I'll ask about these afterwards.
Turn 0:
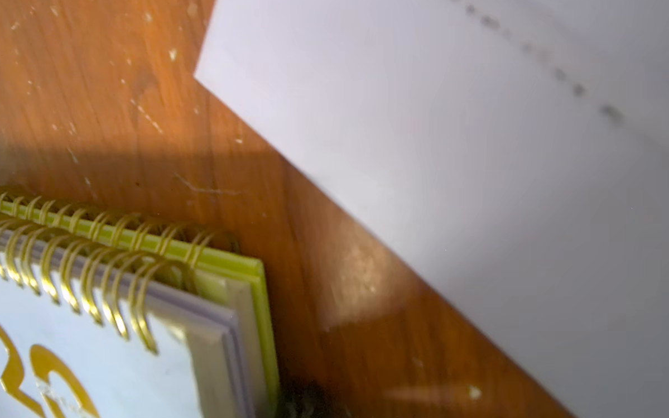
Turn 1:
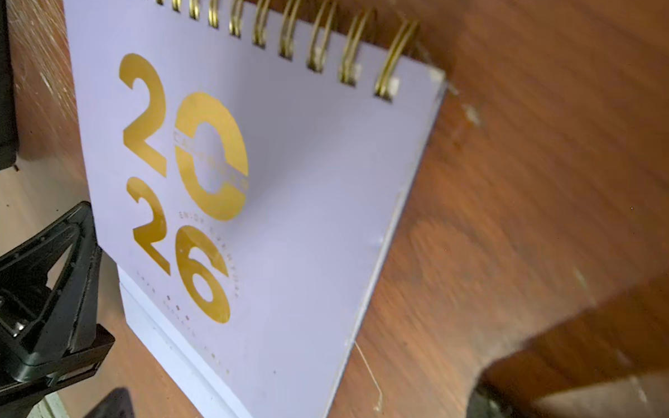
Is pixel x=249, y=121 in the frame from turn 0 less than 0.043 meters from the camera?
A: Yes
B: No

B

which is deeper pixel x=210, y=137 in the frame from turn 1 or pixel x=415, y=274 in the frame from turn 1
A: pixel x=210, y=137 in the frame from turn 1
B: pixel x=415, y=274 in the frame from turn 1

A

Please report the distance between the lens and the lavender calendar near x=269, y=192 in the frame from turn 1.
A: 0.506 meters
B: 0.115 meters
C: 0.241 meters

B

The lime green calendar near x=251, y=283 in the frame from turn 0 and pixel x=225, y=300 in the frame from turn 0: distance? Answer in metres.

0.006 meters

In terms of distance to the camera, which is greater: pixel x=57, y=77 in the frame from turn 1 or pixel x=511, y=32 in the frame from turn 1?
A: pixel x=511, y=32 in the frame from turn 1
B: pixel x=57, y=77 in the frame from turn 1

B

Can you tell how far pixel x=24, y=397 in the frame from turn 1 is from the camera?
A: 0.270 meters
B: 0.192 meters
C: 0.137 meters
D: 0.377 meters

B

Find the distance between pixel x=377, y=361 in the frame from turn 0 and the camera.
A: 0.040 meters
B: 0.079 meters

B

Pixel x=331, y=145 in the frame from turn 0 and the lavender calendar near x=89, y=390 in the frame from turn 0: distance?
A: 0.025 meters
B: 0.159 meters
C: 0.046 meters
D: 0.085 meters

D

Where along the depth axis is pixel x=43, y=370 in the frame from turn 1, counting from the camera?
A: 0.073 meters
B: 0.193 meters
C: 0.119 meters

B

